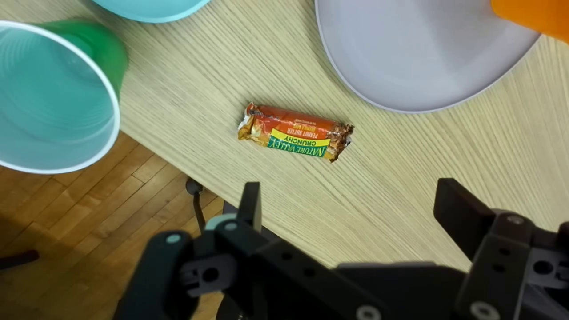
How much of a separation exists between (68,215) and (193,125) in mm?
1172

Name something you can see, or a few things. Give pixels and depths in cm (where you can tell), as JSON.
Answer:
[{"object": "blue dish", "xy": [151, 9]}, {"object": "table", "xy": [200, 67], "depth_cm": 31.1}, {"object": "snack bar", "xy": [296, 131], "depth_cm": 33.7}, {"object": "green cup", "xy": [66, 95], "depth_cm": 26.9}, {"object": "grey plate", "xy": [422, 53], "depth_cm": 34.1}, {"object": "orange cup", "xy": [535, 15], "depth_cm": 28.1}]

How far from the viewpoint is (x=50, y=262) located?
1.33 m

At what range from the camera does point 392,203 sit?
455 millimetres

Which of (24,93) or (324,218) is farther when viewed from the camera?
(324,218)

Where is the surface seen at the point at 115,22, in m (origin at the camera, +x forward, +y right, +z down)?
(0.279, -0.146, -0.118)

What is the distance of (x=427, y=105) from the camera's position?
0.37 m

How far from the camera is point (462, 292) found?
0.08 meters

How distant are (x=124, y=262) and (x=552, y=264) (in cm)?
156.5

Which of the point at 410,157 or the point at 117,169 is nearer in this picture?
the point at 410,157

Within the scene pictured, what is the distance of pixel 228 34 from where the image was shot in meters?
0.30

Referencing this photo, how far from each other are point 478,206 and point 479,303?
0.219ft

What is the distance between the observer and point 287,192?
0.41m

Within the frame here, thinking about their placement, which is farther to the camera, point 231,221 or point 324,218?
point 324,218

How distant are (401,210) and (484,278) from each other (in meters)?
0.40

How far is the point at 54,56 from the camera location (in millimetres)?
269

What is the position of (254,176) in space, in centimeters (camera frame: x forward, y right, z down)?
(38.9, -3.8, 2.0)

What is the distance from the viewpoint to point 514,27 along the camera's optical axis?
0.34 meters
